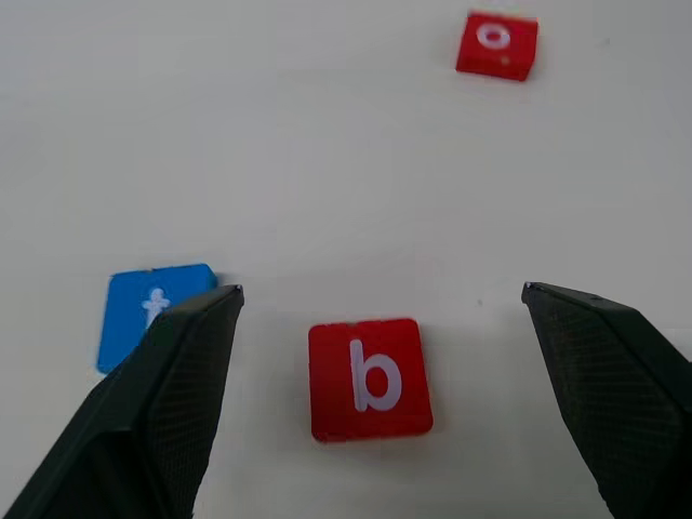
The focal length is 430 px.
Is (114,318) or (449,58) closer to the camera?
(114,318)

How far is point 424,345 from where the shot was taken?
0.126 metres

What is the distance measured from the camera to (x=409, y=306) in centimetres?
13.3

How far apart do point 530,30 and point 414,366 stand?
0.159 meters

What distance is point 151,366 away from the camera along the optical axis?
0.065m

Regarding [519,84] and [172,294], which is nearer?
[172,294]

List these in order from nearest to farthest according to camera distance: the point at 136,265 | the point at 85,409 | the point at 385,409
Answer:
the point at 85,409
the point at 385,409
the point at 136,265

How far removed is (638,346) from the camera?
6.7cm

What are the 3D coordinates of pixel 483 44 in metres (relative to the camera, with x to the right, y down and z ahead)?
(0.061, -0.092, 0.180)

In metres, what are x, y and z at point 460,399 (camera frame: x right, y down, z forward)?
(0.033, 0.038, 0.118)

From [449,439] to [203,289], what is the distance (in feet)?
0.266

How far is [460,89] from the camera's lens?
17.9 cm

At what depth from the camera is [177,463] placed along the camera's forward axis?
0.066 metres

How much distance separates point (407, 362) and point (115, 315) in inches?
3.39

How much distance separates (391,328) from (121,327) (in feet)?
0.258

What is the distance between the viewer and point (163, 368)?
0.064 meters

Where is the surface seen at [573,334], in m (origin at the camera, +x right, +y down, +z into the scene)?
(0.045, 0.014, 0.083)

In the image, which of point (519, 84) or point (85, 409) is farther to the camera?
point (519, 84)

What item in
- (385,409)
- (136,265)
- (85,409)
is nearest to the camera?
(85,409)

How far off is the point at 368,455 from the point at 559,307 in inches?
2.36

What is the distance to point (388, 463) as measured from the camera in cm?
11.0

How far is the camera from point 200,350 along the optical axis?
0.245 feet

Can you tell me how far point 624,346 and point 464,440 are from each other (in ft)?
0.187
